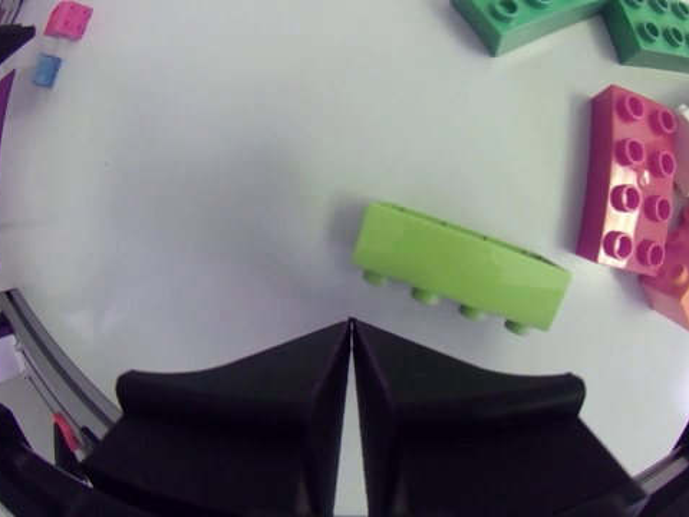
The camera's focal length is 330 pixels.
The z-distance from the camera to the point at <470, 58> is 10.0 cm.
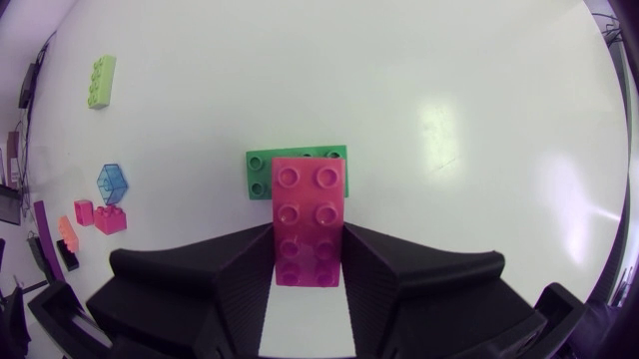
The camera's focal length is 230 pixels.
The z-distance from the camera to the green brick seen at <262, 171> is 13.9 cm.
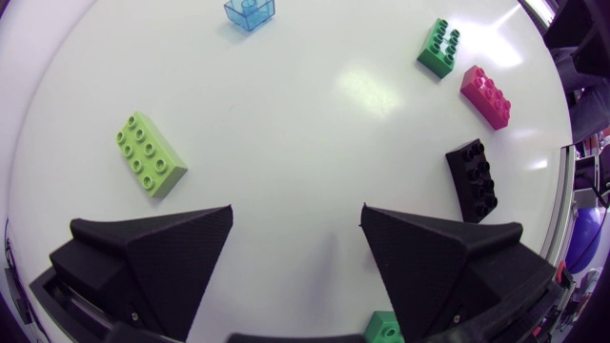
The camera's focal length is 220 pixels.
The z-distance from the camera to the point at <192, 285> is 6.9 cm.
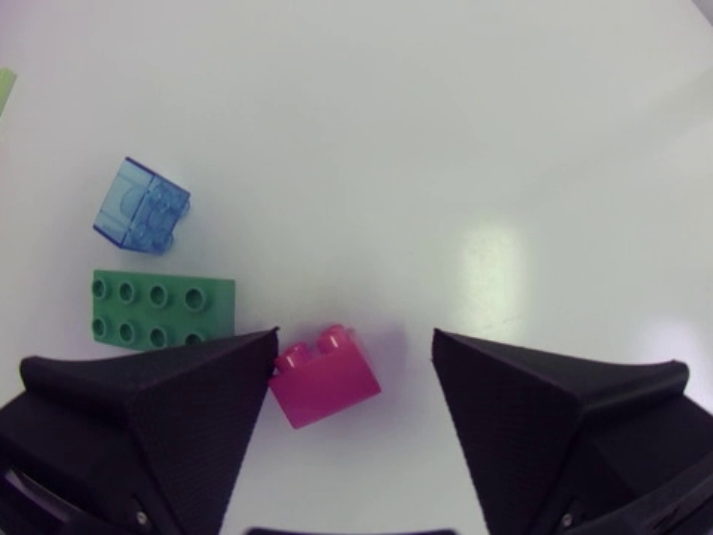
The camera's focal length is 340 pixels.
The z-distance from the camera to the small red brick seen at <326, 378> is 11.0 cm.
